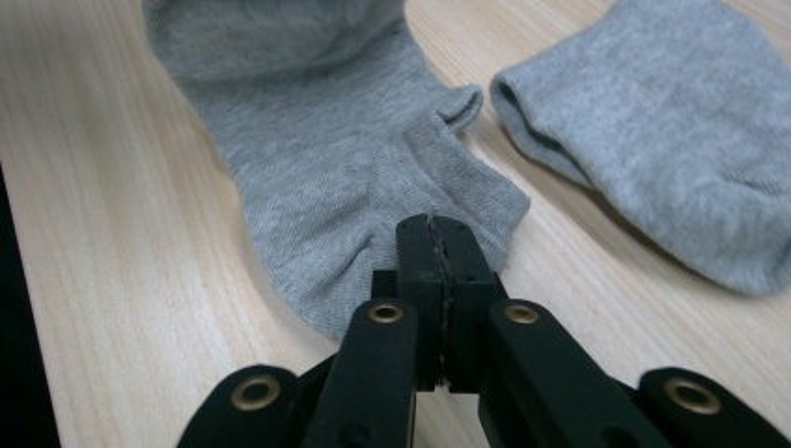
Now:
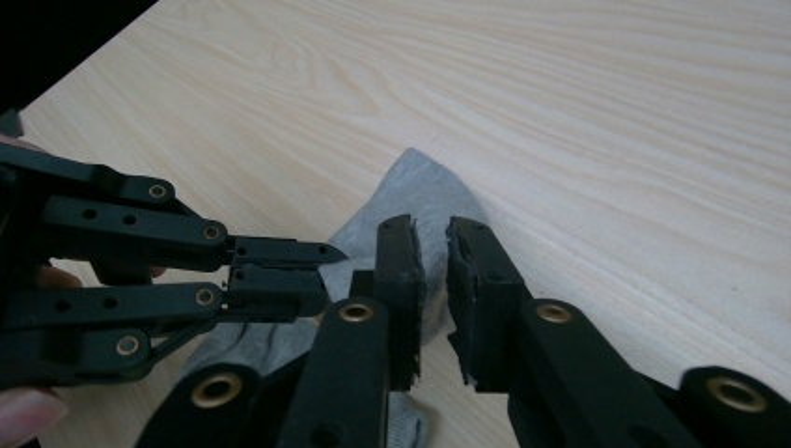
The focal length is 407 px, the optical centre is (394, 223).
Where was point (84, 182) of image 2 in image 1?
moved
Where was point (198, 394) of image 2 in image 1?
on the gripper
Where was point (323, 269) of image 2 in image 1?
moved
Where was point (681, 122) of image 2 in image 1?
out of view
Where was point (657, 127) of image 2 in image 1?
out of view
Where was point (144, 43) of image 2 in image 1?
out of view
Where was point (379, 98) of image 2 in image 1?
out of view
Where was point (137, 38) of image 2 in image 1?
out of view
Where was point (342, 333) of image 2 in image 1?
on the gripper
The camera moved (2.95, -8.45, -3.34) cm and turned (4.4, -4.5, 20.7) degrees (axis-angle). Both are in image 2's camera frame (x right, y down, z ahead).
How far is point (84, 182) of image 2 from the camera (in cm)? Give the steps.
In image 1: it moved, so can't triangulate
Depth ~ 10.7 cm
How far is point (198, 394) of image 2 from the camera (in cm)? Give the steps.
In image 1: it moves with the camera, so can't triangulate
Depth ~ 5.4 cm
